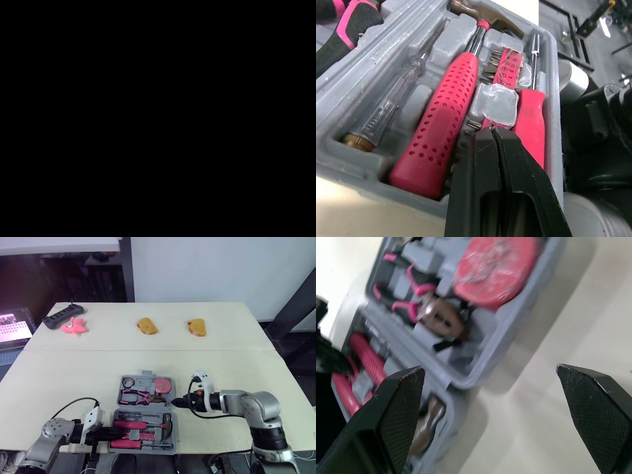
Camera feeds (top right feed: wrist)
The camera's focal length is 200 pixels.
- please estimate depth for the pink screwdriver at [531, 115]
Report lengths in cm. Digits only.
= 12.0
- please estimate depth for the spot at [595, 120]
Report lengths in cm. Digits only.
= 22.2
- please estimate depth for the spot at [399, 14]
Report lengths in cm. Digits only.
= 13.6
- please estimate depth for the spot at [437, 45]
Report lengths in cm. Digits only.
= 13.2
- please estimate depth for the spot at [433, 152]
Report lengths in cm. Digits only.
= 9.0
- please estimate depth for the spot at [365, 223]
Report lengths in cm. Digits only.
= 7.5
